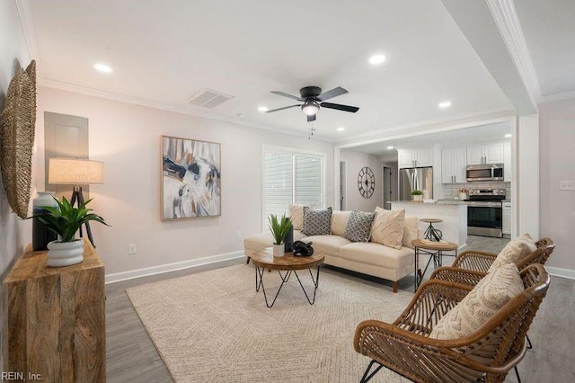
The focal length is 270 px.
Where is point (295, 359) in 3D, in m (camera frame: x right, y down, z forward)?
(0.05, 1.18, 1.88)

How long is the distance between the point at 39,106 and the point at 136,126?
991 mm

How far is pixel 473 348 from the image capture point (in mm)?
1007

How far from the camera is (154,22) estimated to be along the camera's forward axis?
2.06 meters

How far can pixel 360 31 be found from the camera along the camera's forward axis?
2154mm

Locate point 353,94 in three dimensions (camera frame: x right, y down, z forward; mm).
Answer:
(876, -1282, 3547)

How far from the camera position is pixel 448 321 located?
3.87 feet

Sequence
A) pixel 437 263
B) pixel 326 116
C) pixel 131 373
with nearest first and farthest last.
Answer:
1. pixel 131 373
2. pixel 437 263
3. pixel 326 116

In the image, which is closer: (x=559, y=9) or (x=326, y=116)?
(x=559, y=9)

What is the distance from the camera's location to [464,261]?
2.50 m

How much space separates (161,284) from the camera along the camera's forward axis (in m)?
3.35

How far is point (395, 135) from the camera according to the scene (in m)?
5.39

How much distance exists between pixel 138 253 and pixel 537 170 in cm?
567

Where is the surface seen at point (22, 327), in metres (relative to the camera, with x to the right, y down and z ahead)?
(-1.14, 0.59, 1.15)

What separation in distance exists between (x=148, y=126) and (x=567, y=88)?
5612 millimetres

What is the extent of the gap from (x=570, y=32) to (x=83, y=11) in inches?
153

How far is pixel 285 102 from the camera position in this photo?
12.8ft

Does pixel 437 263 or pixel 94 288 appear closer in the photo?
pixel 94 288

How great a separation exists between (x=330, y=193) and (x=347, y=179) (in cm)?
164

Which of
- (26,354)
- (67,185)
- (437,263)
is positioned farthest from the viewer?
(437,263)

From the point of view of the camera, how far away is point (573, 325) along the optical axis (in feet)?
7.61

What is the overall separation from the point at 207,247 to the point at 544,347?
4022mm

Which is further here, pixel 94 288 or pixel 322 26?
pixel 322 26
